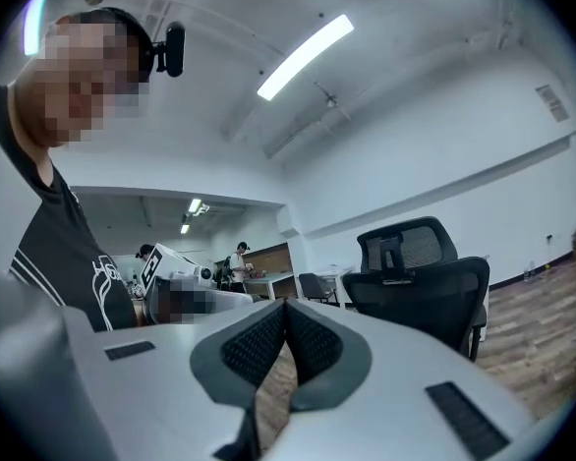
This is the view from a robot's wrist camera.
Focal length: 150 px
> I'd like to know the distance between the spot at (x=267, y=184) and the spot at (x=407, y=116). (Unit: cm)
248.9 cm
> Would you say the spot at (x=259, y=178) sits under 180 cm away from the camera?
nope
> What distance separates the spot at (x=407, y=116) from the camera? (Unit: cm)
138.3 cm
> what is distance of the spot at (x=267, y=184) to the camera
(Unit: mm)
2637 mm
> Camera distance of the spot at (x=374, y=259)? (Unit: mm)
490 mm
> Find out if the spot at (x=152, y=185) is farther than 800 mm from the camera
yep
